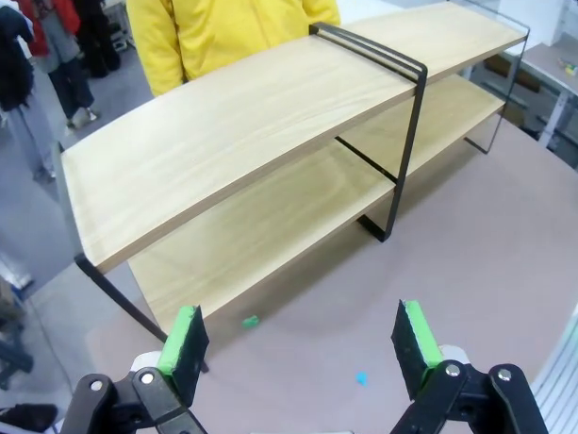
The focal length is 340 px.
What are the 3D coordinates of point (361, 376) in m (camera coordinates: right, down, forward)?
(0.115, 0.253, 0.494)

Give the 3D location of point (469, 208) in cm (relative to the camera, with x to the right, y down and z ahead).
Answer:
(39.0, -2.0, 67.2)

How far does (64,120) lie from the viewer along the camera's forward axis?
2.683 metres

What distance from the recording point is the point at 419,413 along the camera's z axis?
75 mm

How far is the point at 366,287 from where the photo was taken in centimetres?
58.9

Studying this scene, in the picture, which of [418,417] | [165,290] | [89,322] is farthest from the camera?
[89,322]

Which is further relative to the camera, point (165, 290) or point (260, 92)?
point (165, 290)

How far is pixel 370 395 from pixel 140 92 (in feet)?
10.185

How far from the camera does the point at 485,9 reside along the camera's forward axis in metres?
0.554

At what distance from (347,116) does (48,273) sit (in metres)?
2.068

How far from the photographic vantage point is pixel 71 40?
2028 millimetres

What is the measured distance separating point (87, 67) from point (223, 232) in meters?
3.402

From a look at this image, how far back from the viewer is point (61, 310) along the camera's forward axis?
153.0 cm

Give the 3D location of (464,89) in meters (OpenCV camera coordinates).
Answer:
(0.396, -0.291, 0.669)

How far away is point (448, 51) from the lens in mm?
429

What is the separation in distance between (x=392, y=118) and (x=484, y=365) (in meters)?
0.479

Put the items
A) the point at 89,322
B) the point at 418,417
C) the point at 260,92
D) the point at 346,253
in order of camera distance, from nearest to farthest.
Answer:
the point at 418,417, the point at 260,92, the point at 346,253, the point at 89,322

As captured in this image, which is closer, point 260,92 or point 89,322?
point 260,92

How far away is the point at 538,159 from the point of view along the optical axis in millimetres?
746

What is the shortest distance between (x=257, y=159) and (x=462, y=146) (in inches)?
26.94

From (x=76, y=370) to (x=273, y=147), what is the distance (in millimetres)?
1650

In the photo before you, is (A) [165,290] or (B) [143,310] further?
(B) [143,310]

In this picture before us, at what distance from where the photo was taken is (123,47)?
11.634 ft
